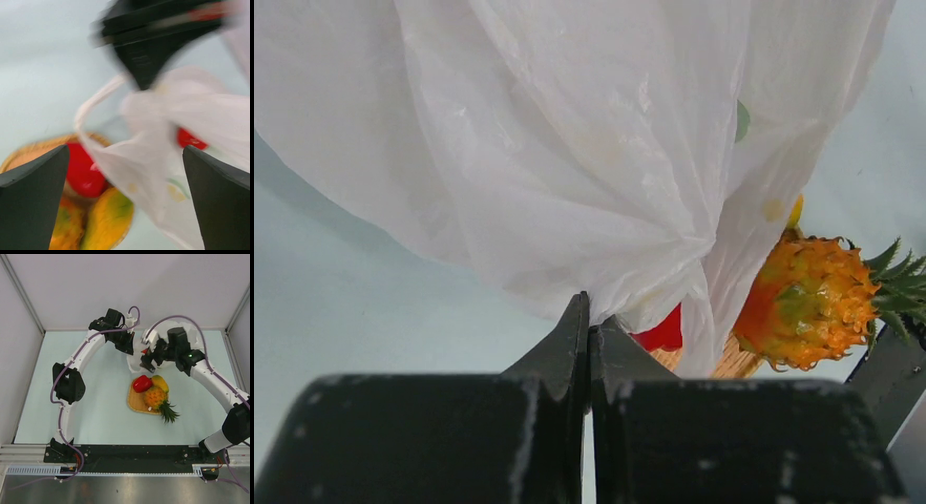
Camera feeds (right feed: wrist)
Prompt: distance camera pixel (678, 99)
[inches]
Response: ~7.1 inches

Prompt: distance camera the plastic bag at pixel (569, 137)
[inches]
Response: ~6.9 inches

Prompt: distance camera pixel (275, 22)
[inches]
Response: ~8.3 inches

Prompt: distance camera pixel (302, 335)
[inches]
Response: ~9.9 inches

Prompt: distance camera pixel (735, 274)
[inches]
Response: ~8.0 inches

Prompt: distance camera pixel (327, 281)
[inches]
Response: ~9.9 inches

